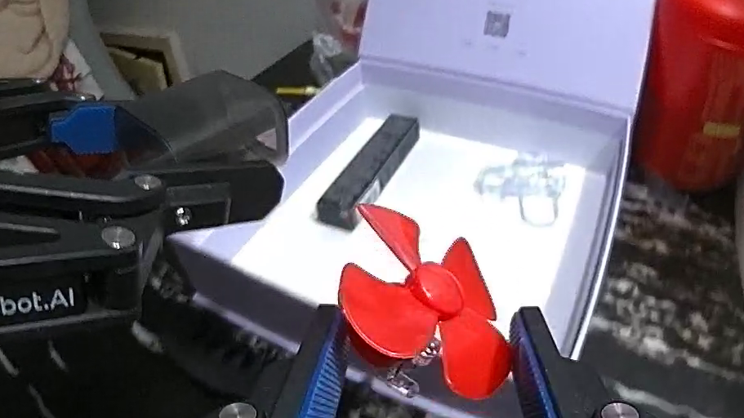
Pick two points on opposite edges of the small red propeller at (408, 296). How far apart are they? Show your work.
Actual size: about 3.7 cm
Edge pixels: (342, 273), (493, 326)
Apparent size = sqrt((493 - 342)^2 + (326 - 273)^2) = 160 px
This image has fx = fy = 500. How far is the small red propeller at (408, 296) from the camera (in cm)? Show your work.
Depth = focal length * actual size / apparent size = 500 * 3.7 / 160 = 11.6 cm
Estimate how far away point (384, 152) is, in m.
0.364
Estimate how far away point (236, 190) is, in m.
0.134
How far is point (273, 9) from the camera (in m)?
0.726
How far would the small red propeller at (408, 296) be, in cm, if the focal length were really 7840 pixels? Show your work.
Depth = focal length * actual size / apparent size = 7840 * 3.7 / 160 = 181.3 cm
